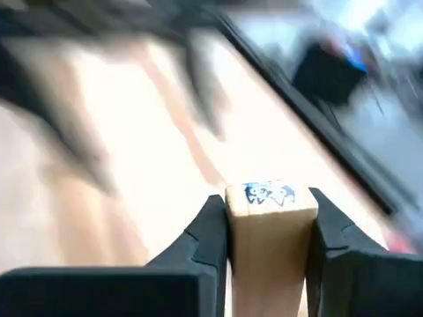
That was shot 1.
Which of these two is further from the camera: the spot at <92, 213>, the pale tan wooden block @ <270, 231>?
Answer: spot at <92, 213>
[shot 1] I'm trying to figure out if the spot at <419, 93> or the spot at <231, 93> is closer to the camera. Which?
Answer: spot at <231, 93>
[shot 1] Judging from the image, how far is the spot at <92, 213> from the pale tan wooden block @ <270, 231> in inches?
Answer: 11.3
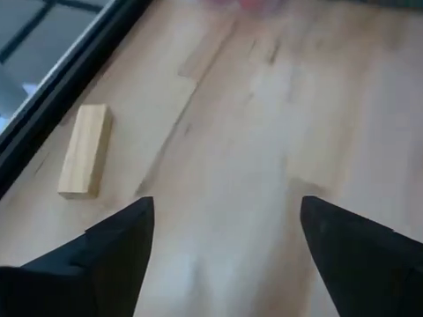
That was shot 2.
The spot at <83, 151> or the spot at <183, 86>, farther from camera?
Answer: spot at <183, 86>
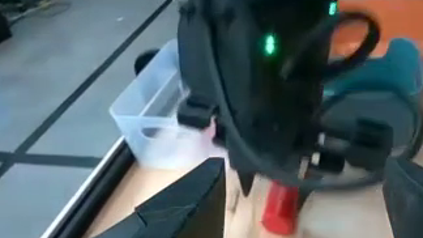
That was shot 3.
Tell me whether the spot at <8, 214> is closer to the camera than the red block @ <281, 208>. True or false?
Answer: false
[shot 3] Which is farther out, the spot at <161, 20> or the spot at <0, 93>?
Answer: spot at <161, 20>
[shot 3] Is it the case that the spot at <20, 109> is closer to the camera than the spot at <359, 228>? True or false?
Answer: false
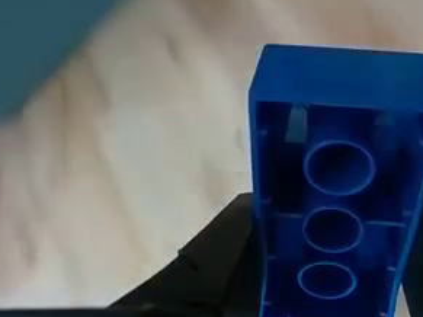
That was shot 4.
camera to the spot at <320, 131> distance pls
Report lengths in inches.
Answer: 3.0
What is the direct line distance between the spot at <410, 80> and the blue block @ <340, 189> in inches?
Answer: 0.9
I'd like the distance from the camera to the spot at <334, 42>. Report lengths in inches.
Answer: 9.1
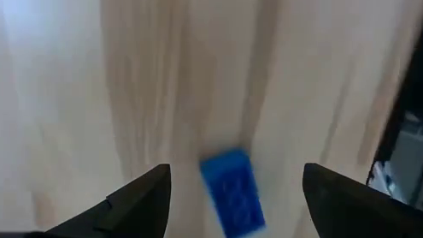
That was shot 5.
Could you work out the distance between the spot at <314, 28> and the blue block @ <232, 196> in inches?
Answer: 5.3
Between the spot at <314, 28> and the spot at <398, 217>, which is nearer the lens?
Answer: spot at <398, 217>
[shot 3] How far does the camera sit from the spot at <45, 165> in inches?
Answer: 82.3
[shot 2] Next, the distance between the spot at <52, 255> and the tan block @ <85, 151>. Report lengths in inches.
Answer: 6.5
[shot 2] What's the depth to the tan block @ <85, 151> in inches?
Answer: 8.4
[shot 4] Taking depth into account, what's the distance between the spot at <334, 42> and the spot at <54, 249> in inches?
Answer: 8.3
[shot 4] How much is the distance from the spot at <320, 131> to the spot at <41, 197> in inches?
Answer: 11.2
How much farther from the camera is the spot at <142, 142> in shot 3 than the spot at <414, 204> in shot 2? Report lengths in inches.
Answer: 12.0
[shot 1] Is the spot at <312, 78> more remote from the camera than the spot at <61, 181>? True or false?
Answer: true
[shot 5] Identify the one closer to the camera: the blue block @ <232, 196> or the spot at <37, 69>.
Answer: spot at <37, 69>
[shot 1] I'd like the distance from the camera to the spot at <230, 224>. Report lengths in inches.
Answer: 3.2
